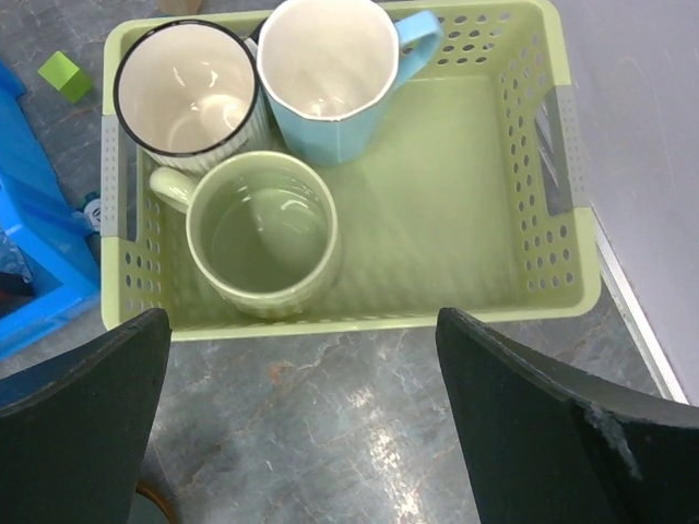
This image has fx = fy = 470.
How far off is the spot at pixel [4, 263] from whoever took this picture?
Approximately 32.7 cm.
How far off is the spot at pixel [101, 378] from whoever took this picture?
Approximately 9.5 cm.
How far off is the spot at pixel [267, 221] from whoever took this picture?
Approximately 35.8 cm.
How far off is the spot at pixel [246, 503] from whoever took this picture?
Approximately 33.4 cm.
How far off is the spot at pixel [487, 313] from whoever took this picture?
Approximately 28.3 cm.
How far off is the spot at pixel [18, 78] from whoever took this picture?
Approximately 36.9 cm.
